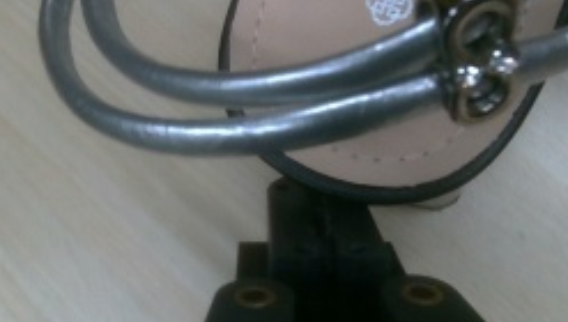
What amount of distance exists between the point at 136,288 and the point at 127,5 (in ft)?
0.27

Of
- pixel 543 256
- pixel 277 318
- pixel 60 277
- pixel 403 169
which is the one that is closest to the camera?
pixel 277 318

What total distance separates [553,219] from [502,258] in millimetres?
15

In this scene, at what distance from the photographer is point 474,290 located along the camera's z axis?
0.394ft

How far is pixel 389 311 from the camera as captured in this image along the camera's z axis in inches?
2.70

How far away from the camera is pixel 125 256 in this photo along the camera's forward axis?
0.453 feet

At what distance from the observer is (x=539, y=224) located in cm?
11.9

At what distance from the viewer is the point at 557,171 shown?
0.12 meters

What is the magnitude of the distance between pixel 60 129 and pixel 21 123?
0.047 feet

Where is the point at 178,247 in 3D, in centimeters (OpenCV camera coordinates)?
(-2.9, 2.4, 13.5)

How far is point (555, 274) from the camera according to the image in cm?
11.7

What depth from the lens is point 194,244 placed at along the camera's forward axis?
5.30 inches

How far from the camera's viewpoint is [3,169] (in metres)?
0.15

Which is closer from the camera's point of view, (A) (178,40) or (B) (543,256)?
(B) (543,256)

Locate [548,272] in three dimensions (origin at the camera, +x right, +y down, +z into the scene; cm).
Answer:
(6.1, 2.6, 11.7)

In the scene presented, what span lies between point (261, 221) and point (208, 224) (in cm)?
1.5

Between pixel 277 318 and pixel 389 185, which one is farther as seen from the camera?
pixel 389 185

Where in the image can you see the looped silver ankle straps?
(238, 100)
